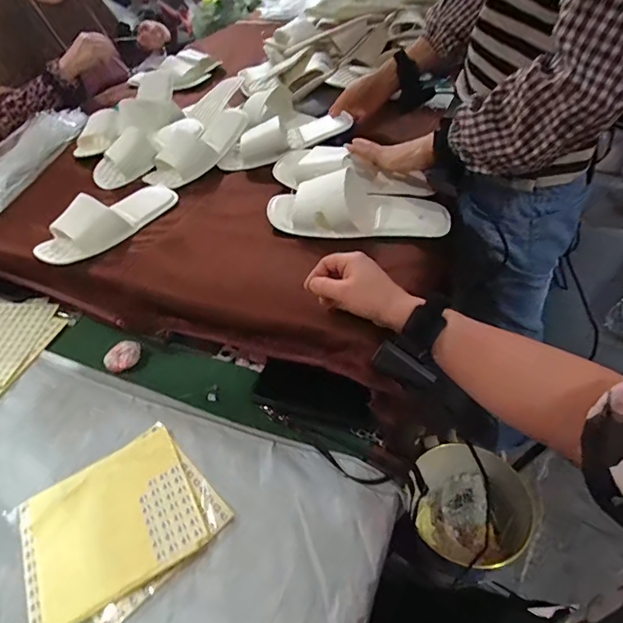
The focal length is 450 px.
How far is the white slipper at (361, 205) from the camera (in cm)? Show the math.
Edges: (266, 213), (448, 211)
Real span across the view ≈ 27.5 cm
Span in pixels = sqrt((448 - 266)^2 + (213 - 211)^2) = 182 px
Depth = focal length * real span / span in pixels = 450 * 27.5 / 182 = 68.0 cm
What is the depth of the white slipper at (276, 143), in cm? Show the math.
Edges: (217, 166), (346, 113)
Real span across the view ≈ 26.6 cm
Span in pixels = sqrt((346 - 217)^2 + (166 - 113)^2) = 139 px
Depth = focal length * real span / span in pixels = 450 * 26.6 / 139 = 86.1 cm
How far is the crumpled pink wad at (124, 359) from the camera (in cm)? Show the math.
Edges: (104, 356), (140, 356)
Real span across the view ≈ 5.5 cm
Span in pixels = 140 - 104 = 36 px
Depth = focal length * real span / span in pixels = 450 * 5.5 / 36 = 68.8 cm
